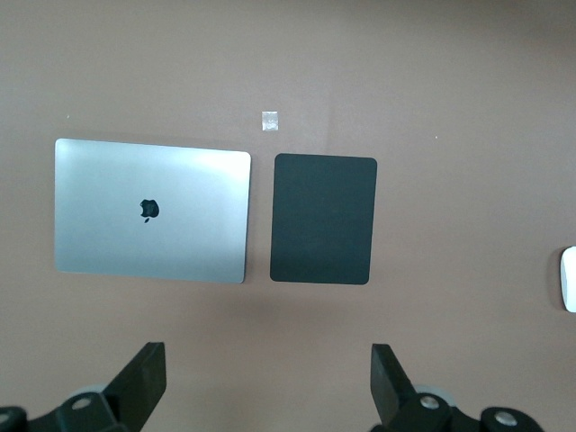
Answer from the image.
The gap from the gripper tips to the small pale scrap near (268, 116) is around 44.1cm.
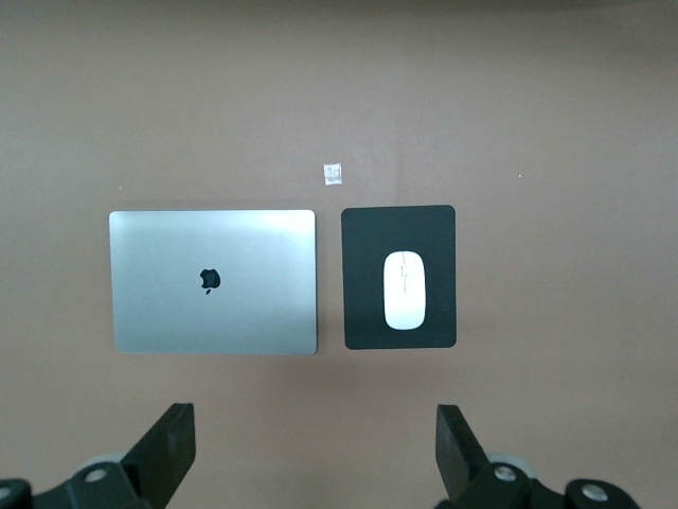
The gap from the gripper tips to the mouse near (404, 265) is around 44.5cm.
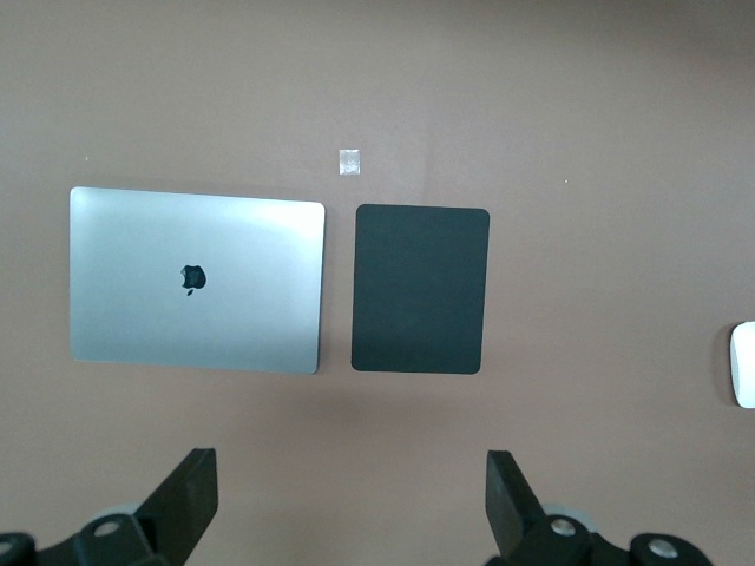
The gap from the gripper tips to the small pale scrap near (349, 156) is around 44.2cm.
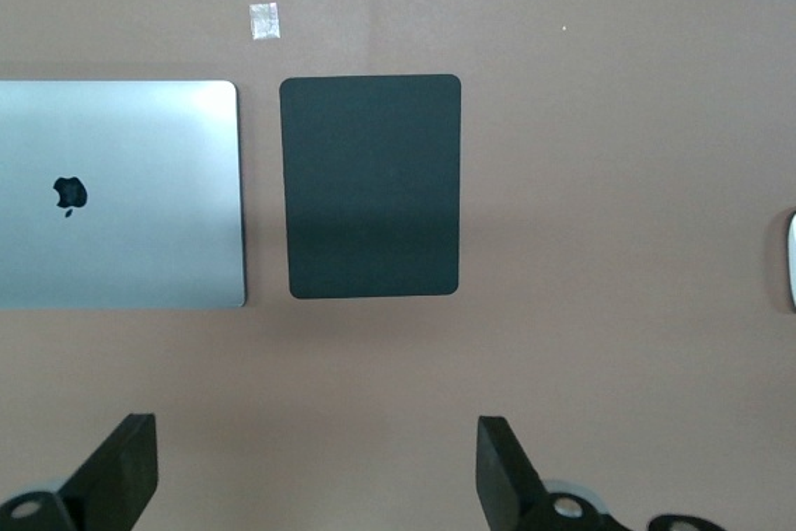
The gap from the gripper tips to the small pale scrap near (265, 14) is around 39.8cm.
